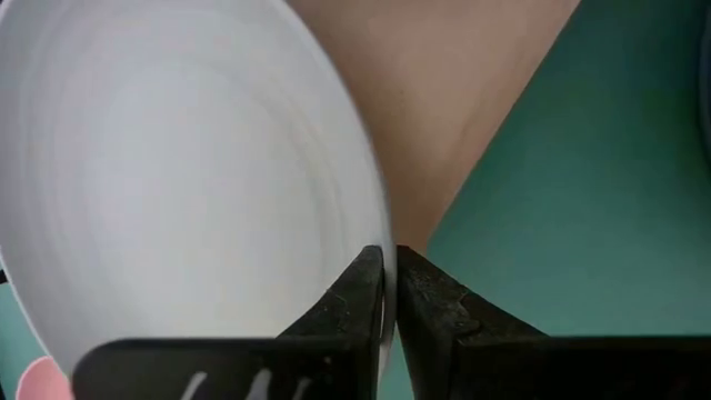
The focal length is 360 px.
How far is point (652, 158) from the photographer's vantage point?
0.125 m

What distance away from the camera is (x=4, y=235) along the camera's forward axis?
0.164 metres

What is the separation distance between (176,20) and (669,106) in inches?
6.90

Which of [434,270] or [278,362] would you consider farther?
[434,270]

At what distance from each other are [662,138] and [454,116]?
0.077 m

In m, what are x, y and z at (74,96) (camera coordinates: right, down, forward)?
(-0.124, -0.047, 0.155)

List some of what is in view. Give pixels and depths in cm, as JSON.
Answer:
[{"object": "pale plate", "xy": [167, 177], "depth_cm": 15.7}]

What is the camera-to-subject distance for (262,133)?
5.30 inches

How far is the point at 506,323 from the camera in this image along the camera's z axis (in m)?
0.061

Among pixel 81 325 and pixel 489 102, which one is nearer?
pixel 489 102

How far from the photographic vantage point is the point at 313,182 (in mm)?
130

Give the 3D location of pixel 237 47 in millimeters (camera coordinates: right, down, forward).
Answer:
(-42, -54, 125)

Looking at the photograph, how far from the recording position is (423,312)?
7.3cm

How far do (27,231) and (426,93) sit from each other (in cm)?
19.2

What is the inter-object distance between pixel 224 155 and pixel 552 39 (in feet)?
0.391

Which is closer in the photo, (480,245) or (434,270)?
(434,270)

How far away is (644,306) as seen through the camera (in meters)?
0.133

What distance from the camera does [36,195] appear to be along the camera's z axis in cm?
16.8
